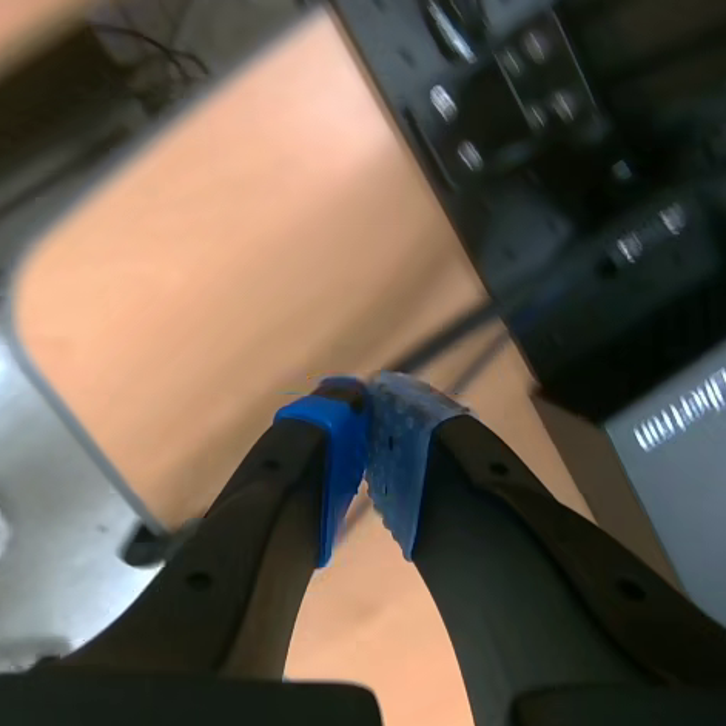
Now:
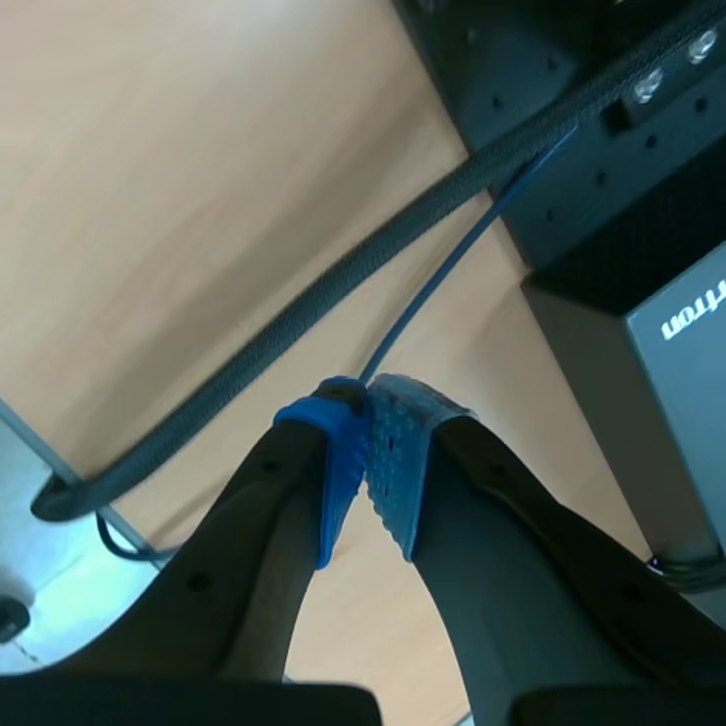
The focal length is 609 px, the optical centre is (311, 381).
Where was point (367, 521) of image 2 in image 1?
[394, 586]
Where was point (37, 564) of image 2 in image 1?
[81, 623]
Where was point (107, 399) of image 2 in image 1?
[191, 468]
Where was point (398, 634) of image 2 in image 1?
[418, 692]
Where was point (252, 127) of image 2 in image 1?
[318, 267]
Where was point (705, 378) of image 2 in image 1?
[675, 479]
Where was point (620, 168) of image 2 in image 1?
[610, 305]
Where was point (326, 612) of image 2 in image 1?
[355, 665]
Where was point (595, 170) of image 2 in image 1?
[589, 305]
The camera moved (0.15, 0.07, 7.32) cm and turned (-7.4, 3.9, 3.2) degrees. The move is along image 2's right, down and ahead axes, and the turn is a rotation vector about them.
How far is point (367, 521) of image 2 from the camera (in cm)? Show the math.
In image 1: (394, 586)
Lens distortion: small
Corrected for the turn = (394, 586) rotated by (7.4, -3.9, -3.2) degrees = (359, 497)
Shift in y = 497 − 521 = -24 px
Pixels from centre = 497 − 381 = 116 px
Depth = (focal length × move down − pixels from centre × move ahead) ÷ shift = (609 × 0.07 − 116 × 7.32) ÷ (-24) = (42.63 − 849.12) ÷ (-24) = -806.49 ÷ (-24) = 33.6 cm
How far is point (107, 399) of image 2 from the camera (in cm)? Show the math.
In image 1: (191, 468)
Lens distortion: small
Corrected for the turn = (191, 468) rotated by (7.4, -3.9, -3.2) degrees = (152, 397)
Shift in x = 152 − 107 = 45 px
Pixels from centre = 152 − 311 = -159 px
Depth = (focal length × move right − pixels from centre × move ahead) ÷ shift = (609 × 0.15 − (-159) × 7.32) ÷ 45 = (91.35 − (-1163.88)) ÷ 45 = 1255.23 ÷ 45 = 27.9 cm
